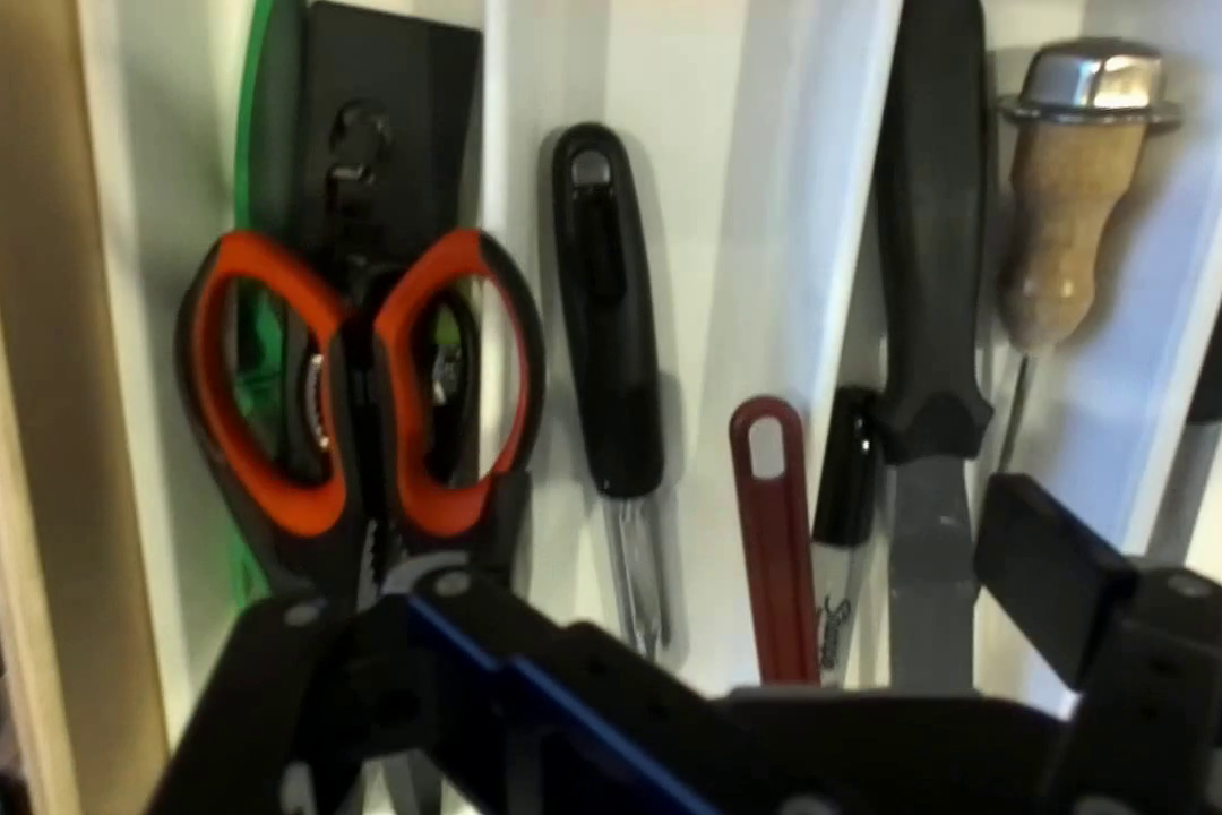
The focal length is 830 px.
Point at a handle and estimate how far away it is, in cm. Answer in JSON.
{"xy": [932, 411], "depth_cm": 23.4}
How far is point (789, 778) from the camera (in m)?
0.073
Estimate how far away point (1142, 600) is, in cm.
11.2
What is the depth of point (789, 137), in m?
0.221
